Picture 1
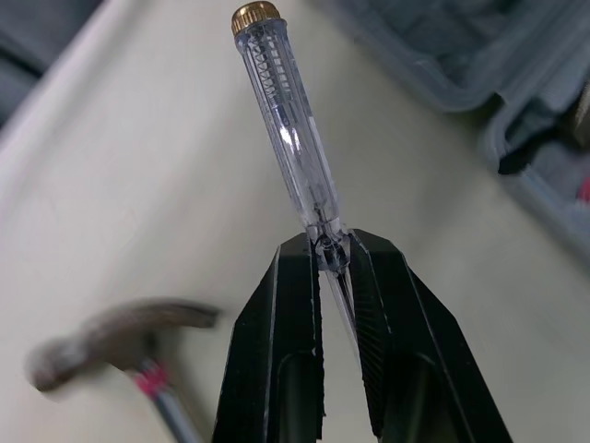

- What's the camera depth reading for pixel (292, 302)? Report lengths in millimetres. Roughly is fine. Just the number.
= 66
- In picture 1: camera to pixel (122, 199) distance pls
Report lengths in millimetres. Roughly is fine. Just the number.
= 155
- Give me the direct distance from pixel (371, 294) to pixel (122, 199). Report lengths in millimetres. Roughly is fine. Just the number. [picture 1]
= 126
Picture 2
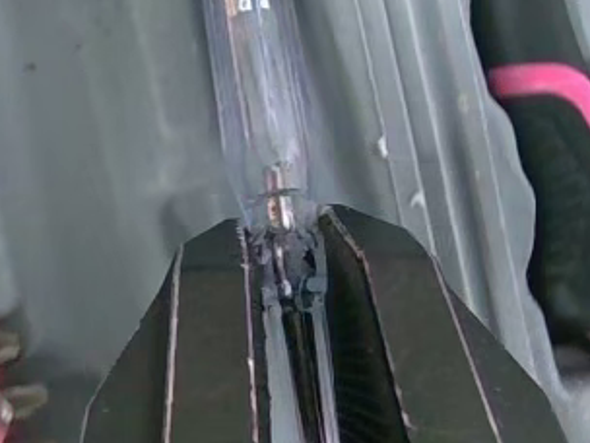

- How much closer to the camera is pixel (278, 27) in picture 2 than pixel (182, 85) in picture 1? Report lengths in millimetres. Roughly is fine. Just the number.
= 47
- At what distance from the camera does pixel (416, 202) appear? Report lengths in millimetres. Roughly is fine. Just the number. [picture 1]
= 158
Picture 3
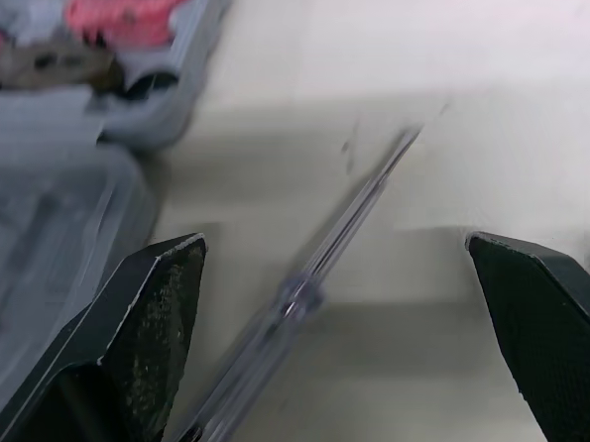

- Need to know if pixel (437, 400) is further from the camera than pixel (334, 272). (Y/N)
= N
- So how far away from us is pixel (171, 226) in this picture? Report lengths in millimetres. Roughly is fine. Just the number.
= 125
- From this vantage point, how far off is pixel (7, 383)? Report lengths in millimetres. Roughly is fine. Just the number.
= 103
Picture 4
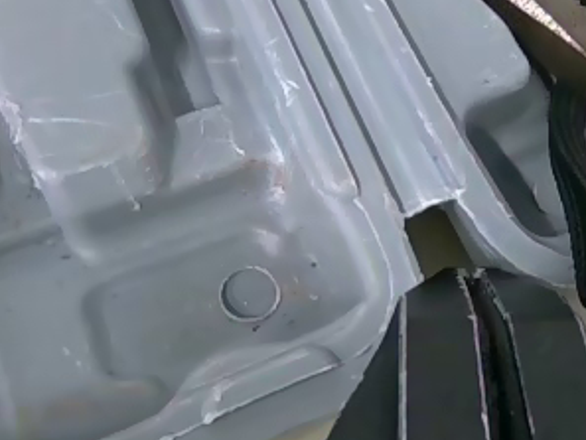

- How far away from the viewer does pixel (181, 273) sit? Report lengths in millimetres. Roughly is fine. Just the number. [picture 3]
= 87
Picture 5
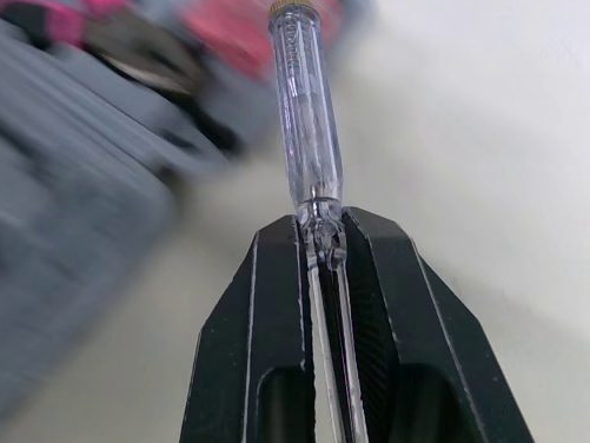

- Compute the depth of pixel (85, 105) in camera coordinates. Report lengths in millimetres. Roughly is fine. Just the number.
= 169
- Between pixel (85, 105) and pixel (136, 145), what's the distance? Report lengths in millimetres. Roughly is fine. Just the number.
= 27
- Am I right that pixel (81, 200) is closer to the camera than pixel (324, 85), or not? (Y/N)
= N
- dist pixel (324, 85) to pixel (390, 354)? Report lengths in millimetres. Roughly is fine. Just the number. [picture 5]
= 70
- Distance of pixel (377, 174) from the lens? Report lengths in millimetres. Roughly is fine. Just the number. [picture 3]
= 124
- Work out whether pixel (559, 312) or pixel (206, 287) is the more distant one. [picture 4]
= pixel (206, 287)
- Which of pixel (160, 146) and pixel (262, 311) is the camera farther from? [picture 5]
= pixel (160, 146)
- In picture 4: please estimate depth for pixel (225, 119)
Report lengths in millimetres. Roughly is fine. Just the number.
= 113
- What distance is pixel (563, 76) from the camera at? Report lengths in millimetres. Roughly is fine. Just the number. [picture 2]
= 109
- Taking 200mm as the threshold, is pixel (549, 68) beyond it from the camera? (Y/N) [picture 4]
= N
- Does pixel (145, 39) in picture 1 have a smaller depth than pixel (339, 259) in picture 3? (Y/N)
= N
